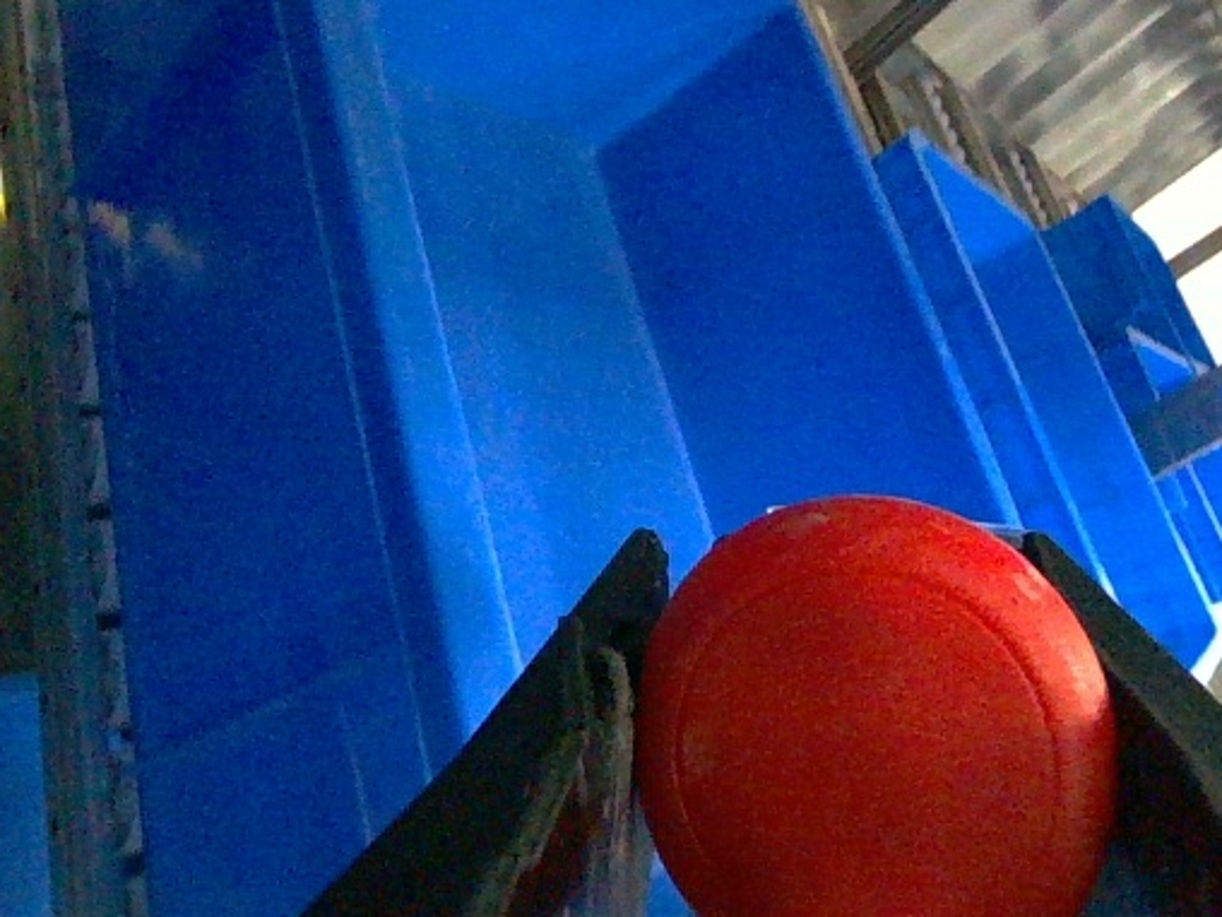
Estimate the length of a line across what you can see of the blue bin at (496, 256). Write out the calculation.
True size ≈ 36.3 cm
Opposite edges: (100, 358), (914, 271)
Size in pixels = √((914 - 100)² + (358 - 271)²) = 819 px
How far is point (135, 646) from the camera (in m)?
0.28
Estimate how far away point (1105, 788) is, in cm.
6.8
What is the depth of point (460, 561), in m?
0.19
